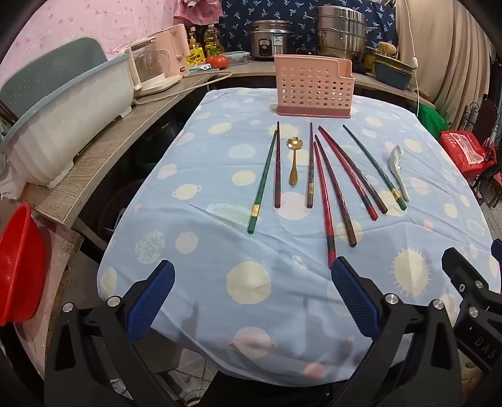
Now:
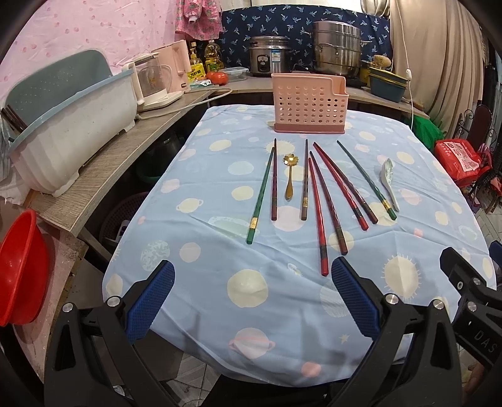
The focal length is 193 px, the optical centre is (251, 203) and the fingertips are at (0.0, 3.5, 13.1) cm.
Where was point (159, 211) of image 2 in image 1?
[155, 198]
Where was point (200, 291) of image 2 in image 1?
[198, 286]
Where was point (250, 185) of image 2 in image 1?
[252, 170]
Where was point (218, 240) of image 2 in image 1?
[217, 230]
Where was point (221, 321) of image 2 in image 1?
[220, 320]
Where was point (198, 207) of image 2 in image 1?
[196, 193]
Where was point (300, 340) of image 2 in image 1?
[304, 340]
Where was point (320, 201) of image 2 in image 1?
[326, 188]
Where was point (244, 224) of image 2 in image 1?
[246, 211]
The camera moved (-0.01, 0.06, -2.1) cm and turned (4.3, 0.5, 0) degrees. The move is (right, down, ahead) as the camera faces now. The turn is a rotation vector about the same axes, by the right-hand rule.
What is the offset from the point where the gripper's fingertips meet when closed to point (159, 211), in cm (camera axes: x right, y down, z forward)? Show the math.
Match in image 1: (155, 198)
Lens distortion: small
Without the rotation = (155, 198) rotated by (-4.3, -0.5, 0) degrees = (153, 213)
Disparity in x = 153 - 159 = -6 px, too small to triangulate
Depth by eye ≈ 30.0 cm
Right of the camera ≈ -15.4 cm
Down from the camera ≈ 1.4 cm
Offset = (right, down, depth) - fingertips = (-15.4, 1.4, 30.0) - (0.0, 3.5, 13.1) = (-15.4, -2.1, 16.9) cm
Would the fingertips close on that exact spot? no
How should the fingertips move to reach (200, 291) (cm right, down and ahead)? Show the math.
Match in image 1: (198, 286)
Lens distortion: too large to triangulate
Depth by eye ≈ 20.1 cm
Right of the camera ≈ -5.9 cm
Down from the camera ≈ 10.3 cm
Offset = (right, down, depth) - fingertips = (-5.9, 10.3, 20.1) - (0.0, 3.5, 13.1) = (-5.9, 6.8, 7.0) cm
Would the fingertips close on that exact spot? no
